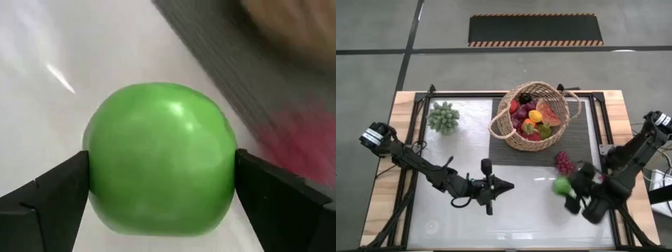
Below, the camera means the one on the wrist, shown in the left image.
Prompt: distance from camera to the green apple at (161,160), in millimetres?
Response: 89 mm

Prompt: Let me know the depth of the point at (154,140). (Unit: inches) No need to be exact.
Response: 4 in

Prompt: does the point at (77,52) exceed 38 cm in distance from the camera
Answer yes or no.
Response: no

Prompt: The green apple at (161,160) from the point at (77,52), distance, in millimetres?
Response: 235 mm

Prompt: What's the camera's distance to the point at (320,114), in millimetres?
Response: 252 mm

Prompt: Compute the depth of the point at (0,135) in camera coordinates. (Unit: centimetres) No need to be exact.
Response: 24 cm

